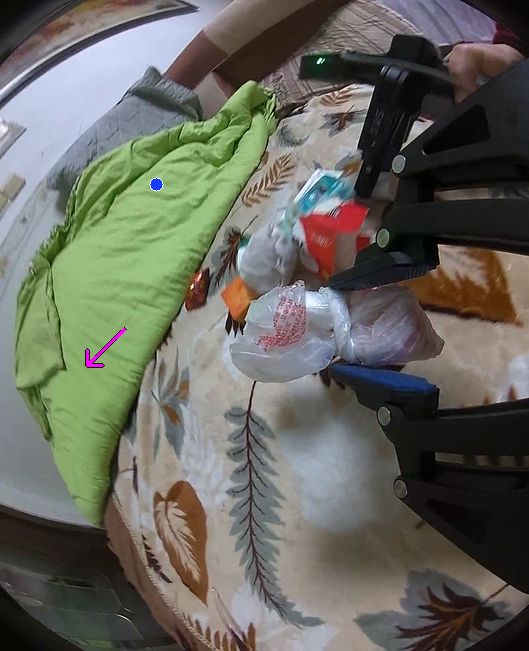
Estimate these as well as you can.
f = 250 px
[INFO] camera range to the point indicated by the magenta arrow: 15.0 inches.
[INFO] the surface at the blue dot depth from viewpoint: 21.3 inches.
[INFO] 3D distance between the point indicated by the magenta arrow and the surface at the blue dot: 19.0 inches.
